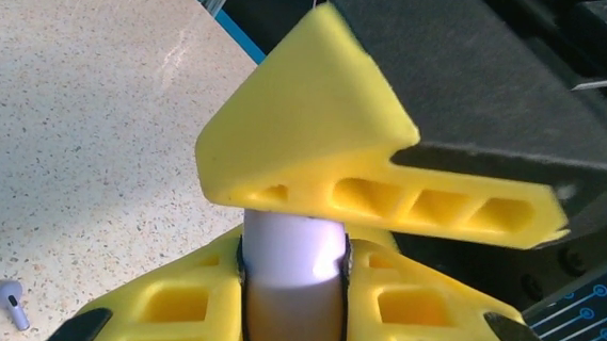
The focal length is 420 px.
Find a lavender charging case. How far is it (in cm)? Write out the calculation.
Position in the image: (294, 295)
Opposite edges: (248, 288), (341, 294)
Apparent size = √((341 - 248)² + (294 - 288)²) = 93 px
Physical size ≈ 1.7 cm
Depth = focal length × physical size / apparent size = 420 × 1.7 / 93 = 7.7 cm
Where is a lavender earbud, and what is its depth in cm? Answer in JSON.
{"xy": [10, 302], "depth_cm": 26.1}
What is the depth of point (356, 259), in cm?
8.0
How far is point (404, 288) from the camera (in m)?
0.071
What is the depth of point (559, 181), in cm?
6.0
